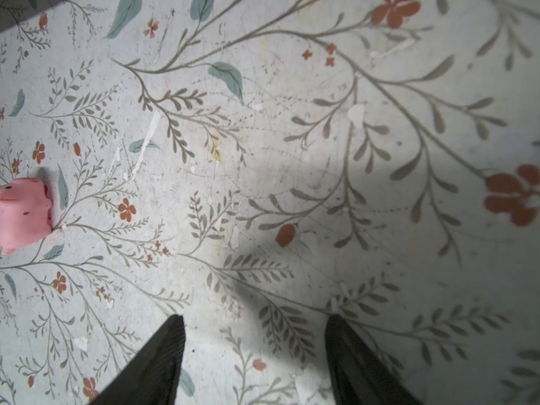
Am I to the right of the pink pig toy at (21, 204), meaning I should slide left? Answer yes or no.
yes
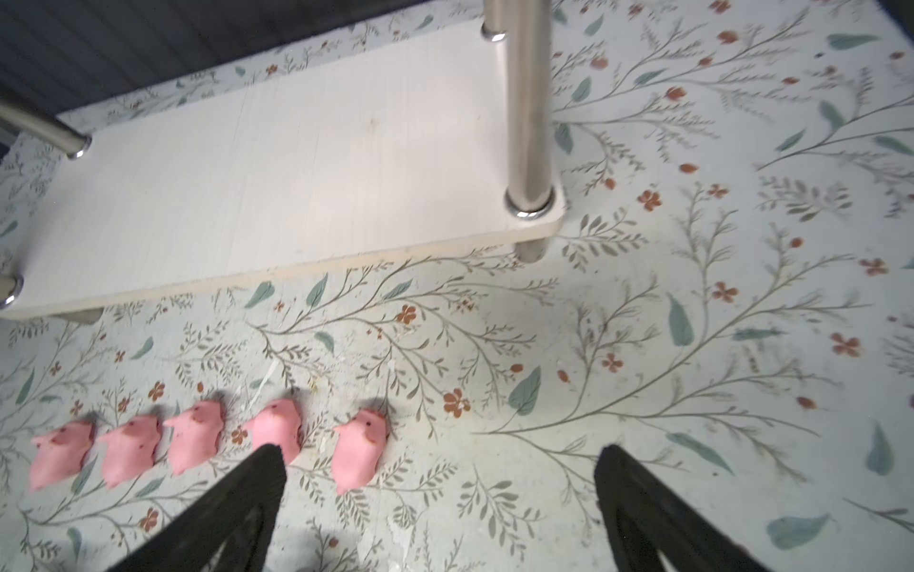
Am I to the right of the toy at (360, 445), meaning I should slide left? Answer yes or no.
yes
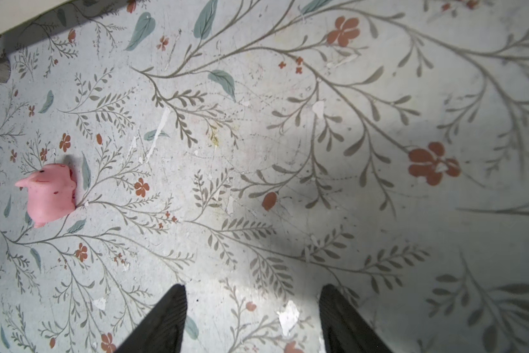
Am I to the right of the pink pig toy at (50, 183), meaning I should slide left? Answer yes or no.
yes
